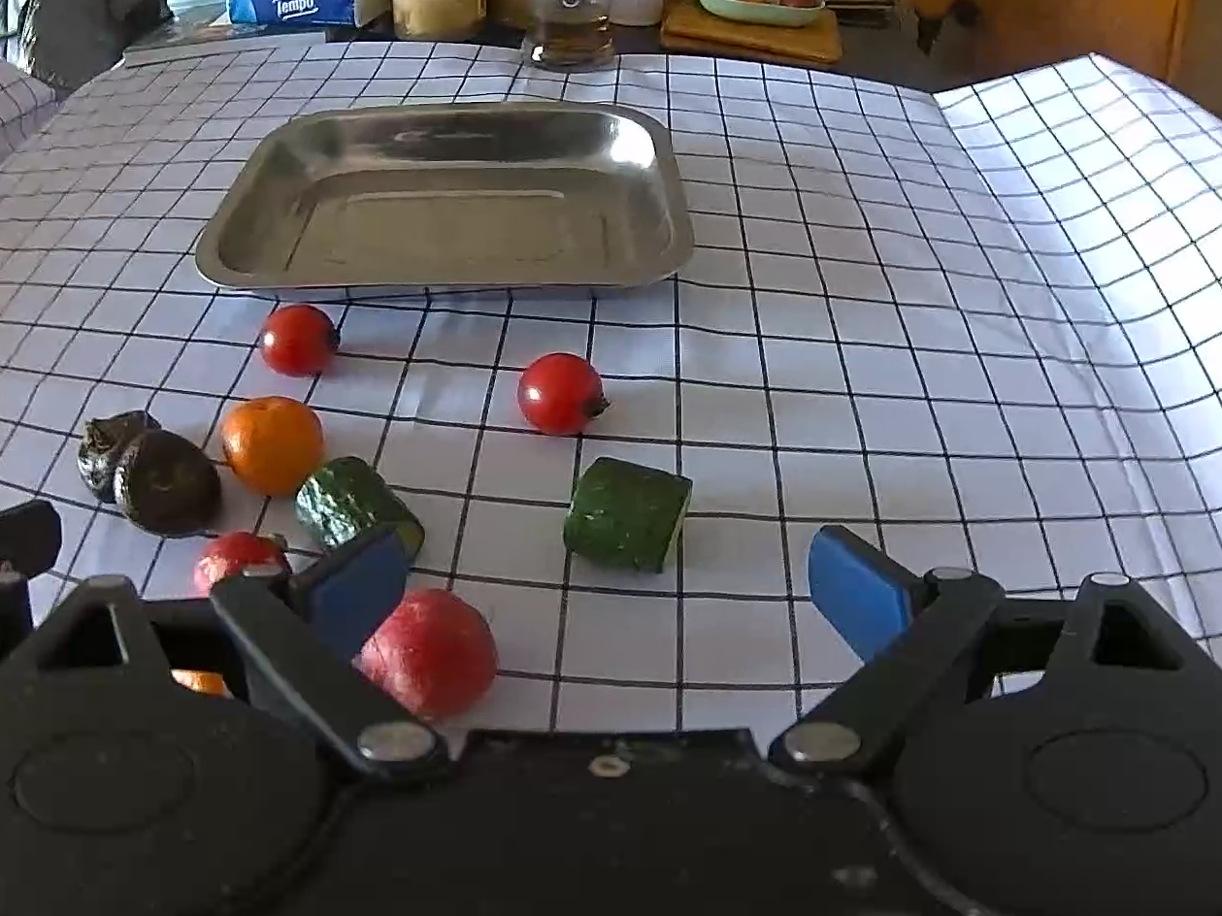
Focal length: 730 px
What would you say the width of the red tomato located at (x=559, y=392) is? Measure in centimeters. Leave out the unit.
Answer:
3.4
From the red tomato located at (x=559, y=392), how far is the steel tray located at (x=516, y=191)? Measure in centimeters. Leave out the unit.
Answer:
19.2
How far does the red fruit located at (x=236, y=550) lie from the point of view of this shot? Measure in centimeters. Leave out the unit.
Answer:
21.3
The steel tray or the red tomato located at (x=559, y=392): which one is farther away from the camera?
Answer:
steel tray
